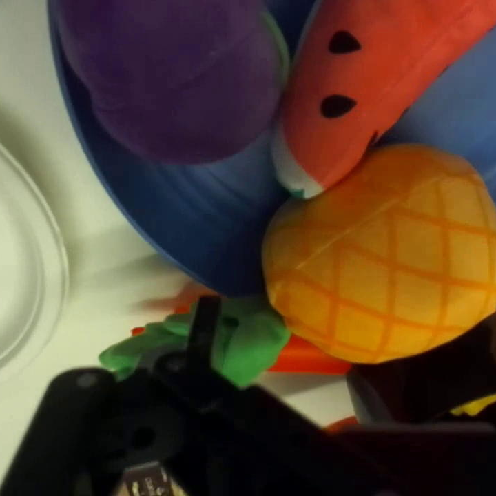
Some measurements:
viewer distance to the pineapple plushie at x=388, y=259	18.9 centimeters
the pineapple plushie at x=388, y=259 grasp width	9.4 centimeters
